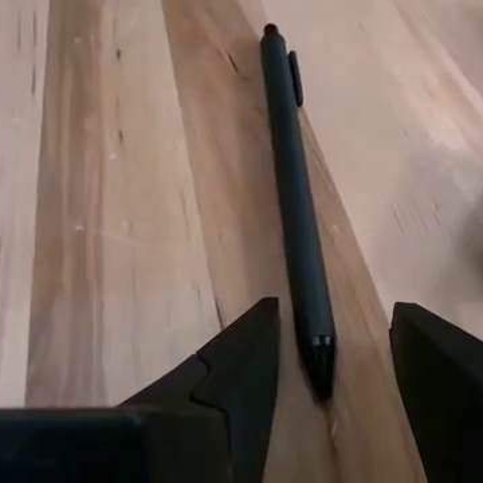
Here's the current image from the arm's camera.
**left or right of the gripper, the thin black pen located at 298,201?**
Left

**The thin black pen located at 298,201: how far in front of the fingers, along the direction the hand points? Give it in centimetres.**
2.6 cm

